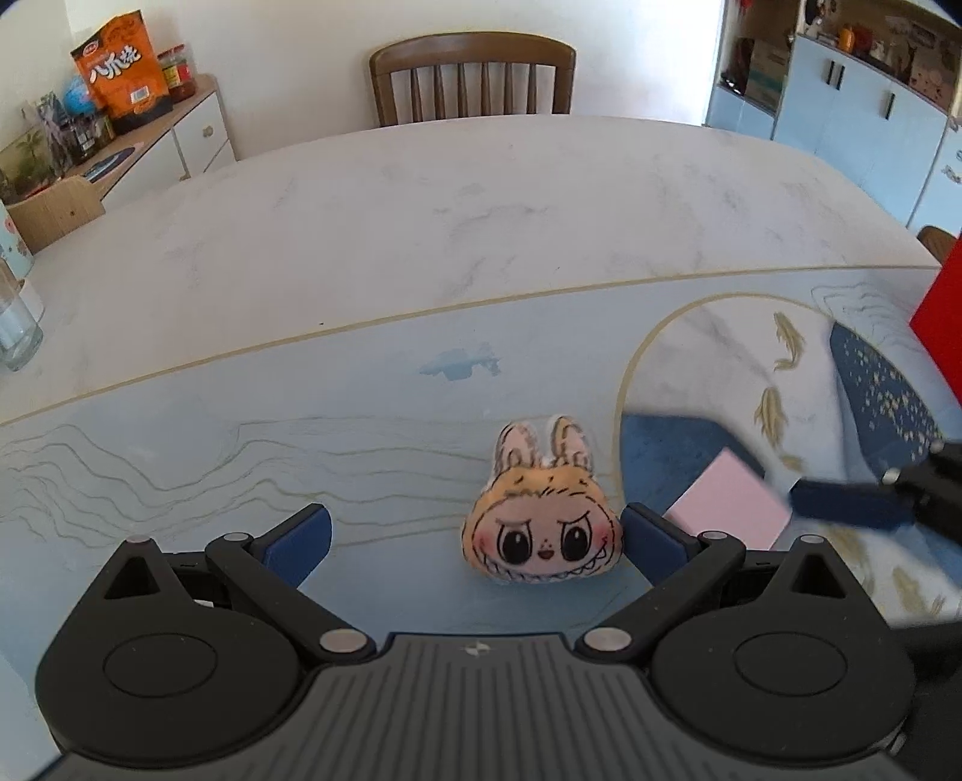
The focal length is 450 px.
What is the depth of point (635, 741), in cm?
3.9
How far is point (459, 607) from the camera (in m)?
0.145
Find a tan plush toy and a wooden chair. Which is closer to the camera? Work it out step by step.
Tan plush toy: pixel (545, 529), depth ≈ 12.6 cm
Wooden chair: pixel (473, 49), depth ≈ 76.6 cm
Compare the depths: 12.6 < 76.6
Answer: tan plush toy
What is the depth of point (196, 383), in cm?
20.9
